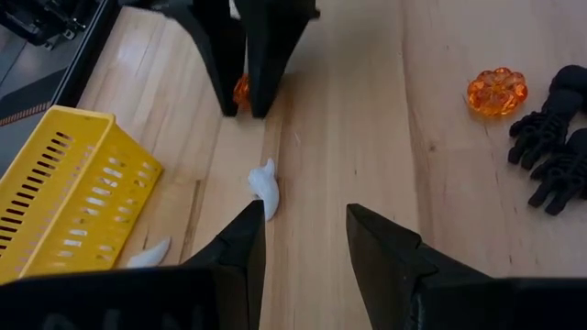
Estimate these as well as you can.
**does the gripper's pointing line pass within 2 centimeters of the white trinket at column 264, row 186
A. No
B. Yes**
A

